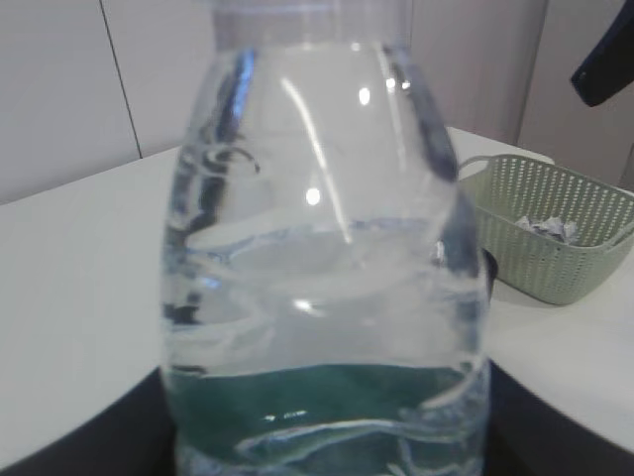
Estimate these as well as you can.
**Which has more distance from the camera: pixel (x=145, y=87) or pixel (x=549, y=49)? Tell me briefly.**
Between pixel (x=549, y=49) and pixel (x=145, y=87), the object deeper in the scene is pixel (x=549, y=49).

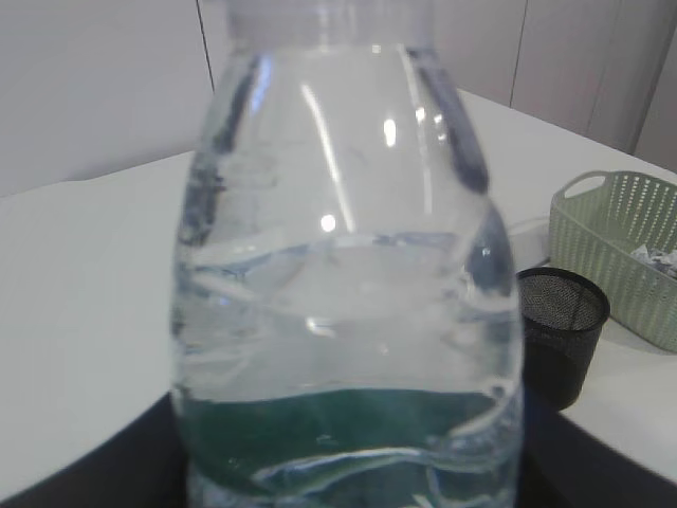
**Which has more distance from the camera: pixel (x=201, y=97) or pixel (x=481, y=464)? Tell me briefly.**
Between pixel (x=481, y=464) and pixel (x=201, y=97), the object deeper in the scene is pixel (x=201, y=97).

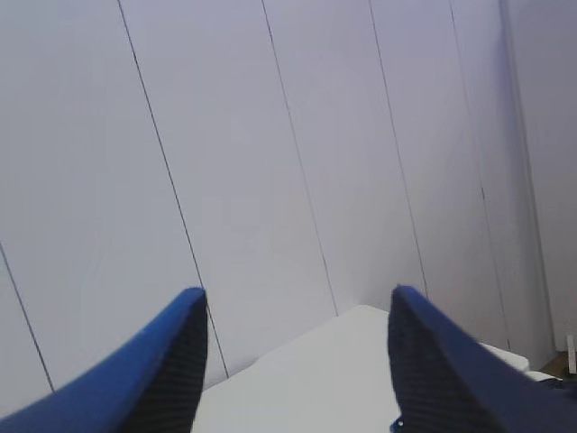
**Which has more distance from the camera: pixel (x=92, y=166) or pixel (x=453, y=244)? Tell me briefly.**
Between pixel (x=453, y=244) and pixel (x=92, y=166), the object deeper in the scene is pixel (x=453, y=244).

